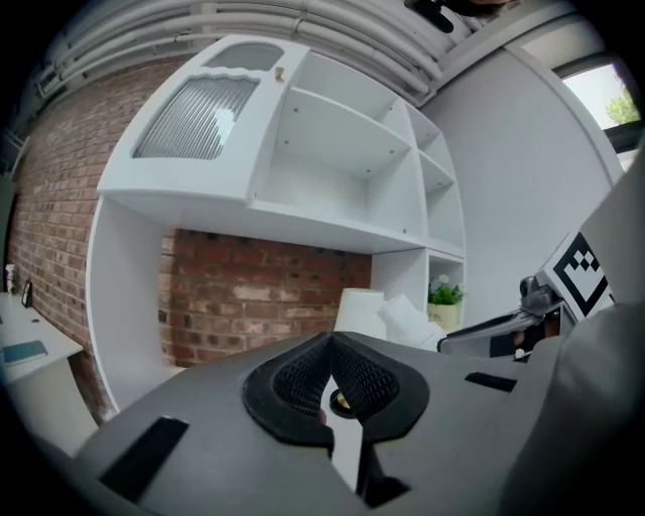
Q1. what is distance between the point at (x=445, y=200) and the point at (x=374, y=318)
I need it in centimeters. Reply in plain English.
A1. Best guess: 58.4cm.

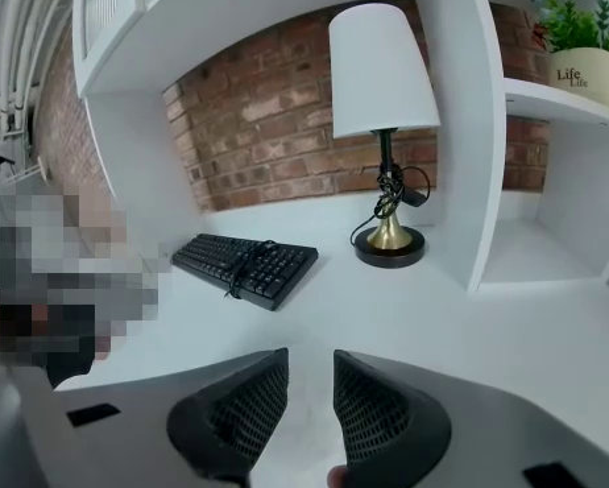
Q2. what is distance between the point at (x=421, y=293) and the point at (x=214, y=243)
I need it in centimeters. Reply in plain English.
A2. Best guess: 47.0cm.

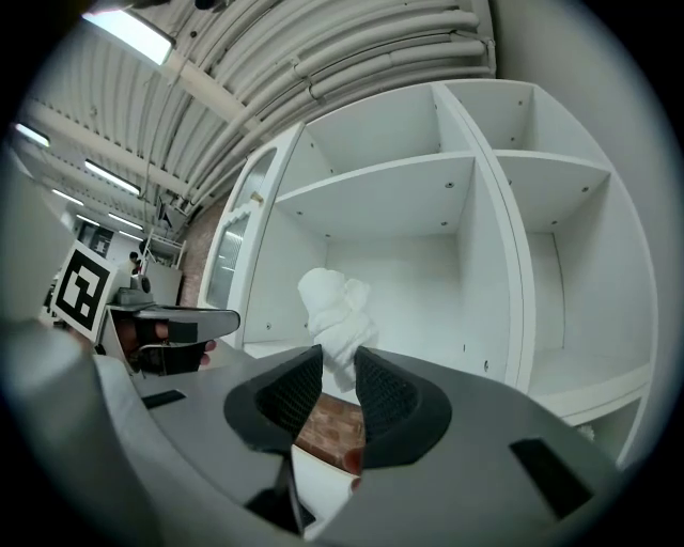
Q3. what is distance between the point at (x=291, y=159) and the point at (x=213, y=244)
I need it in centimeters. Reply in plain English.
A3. Best guess: 35.7cm.

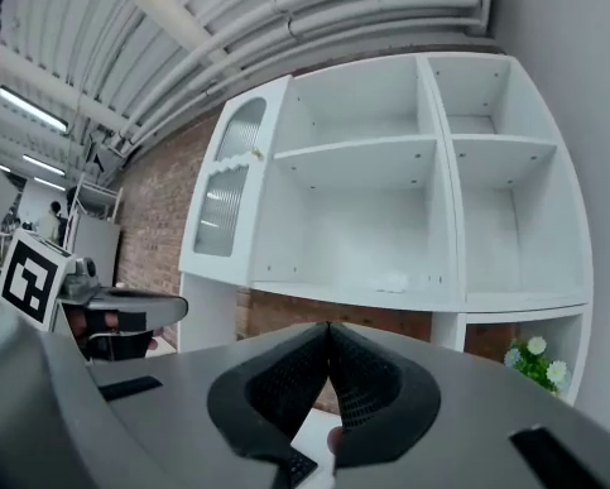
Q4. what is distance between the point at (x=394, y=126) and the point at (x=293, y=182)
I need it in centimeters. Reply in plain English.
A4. Best guess: 42.2cm.

